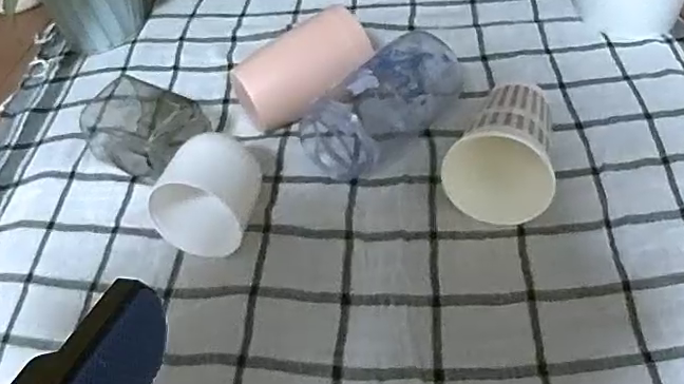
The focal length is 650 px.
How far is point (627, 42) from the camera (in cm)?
60.2
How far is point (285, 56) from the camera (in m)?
0.504
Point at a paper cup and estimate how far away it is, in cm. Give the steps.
Position in the image: (501, 152)
Edge pixels: (441, 162), (549, 151)
Span in the image = √((549 − 441)² + (162 − 151)²) = 109 px
True span ≈ 7.0 cm
Depth = focal length × true span / span in the image = 650 × 7.0 / 109 = 41.7 cm
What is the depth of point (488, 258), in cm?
41.0
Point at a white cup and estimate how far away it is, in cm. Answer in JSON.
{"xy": [205, 192], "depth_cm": 39.9}
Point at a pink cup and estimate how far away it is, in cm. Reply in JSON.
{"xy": [302, 66], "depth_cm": 50.3}
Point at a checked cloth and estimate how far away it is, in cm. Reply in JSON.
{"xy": [422, 352], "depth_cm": 35.5}
